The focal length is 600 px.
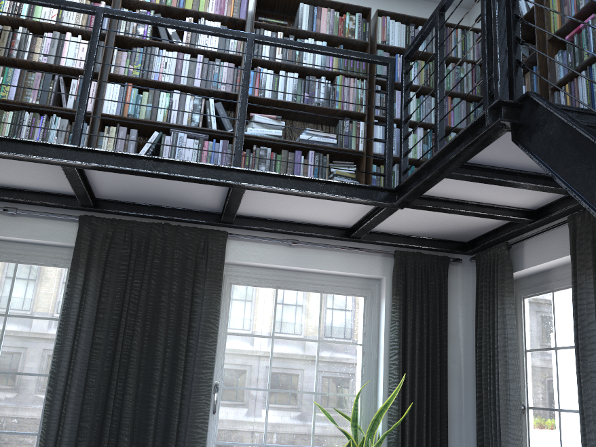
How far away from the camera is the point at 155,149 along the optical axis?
3.90 m

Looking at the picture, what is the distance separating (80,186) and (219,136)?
39.0 inches

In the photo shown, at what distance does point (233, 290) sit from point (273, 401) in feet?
2.55

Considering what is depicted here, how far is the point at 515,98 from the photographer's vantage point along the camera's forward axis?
2.31 metres

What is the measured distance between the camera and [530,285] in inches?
151

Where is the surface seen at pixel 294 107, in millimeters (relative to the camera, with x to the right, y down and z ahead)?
(-26, -805, 4153)

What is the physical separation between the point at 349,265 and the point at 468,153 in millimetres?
1770

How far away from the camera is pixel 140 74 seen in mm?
3946

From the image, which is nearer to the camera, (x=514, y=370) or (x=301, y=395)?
(x=514, y=370)

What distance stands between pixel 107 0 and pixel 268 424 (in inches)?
119

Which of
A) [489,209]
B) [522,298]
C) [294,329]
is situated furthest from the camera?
[294,329]

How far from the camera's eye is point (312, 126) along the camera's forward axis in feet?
14.4

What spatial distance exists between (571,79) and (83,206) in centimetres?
294

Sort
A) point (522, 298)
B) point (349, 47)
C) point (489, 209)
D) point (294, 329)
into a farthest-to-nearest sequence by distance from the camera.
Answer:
point (349, 47)
point (294, 329)
point (522, 298)
point (489, 209)

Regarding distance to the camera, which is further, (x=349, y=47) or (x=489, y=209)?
(x=349, y=47)

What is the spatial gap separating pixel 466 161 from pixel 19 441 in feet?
10.0

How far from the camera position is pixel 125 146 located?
12.5 feet

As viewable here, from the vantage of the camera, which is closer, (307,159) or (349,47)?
(307,159)

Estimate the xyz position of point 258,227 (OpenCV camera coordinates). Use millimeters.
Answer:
(-266, 27, 4038)

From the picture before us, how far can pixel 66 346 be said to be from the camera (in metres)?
3.62

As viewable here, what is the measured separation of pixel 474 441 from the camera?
4.05m

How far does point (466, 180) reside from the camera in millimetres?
2906

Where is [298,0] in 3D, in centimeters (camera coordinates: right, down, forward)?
(0, -164, 437)
